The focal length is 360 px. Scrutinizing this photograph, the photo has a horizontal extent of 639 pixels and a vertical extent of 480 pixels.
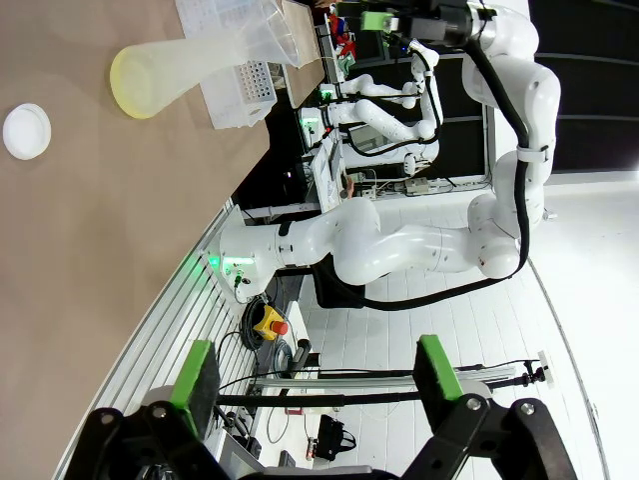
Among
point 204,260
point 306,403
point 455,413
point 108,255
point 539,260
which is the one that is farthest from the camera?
point 539,260

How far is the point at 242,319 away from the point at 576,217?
4.484m

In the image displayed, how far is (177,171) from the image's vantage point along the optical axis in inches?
20.06

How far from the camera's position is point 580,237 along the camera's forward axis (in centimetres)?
345.1

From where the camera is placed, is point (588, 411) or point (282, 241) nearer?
point (282, 241)

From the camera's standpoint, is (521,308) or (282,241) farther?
(521,308)

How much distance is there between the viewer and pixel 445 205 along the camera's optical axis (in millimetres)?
4795

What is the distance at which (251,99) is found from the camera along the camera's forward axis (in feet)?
2.299

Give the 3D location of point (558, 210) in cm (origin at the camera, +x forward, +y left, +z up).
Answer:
(392.7, -309.7, 46.8)

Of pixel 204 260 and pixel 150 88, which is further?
pixel 204 260

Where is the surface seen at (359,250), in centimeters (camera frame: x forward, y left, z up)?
(75.9, -8.8, -0.8)

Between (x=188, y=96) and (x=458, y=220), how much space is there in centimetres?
439.4

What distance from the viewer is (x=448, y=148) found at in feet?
16.209

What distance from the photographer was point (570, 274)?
308.8 centimetres

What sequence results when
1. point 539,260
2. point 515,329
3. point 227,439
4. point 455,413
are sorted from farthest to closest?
point 539,260 → point 515,329 → point 227,439 → point 455,413

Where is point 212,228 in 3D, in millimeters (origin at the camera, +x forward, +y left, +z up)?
(861, 261, 45)

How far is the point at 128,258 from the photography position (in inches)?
15.46

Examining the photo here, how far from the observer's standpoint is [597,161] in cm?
435.5

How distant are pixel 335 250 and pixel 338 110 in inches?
48.54

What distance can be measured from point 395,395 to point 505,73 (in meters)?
0.559

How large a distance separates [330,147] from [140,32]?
1.959m

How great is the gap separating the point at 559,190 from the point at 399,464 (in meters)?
4.198

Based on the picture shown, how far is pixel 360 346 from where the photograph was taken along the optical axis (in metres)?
3.219
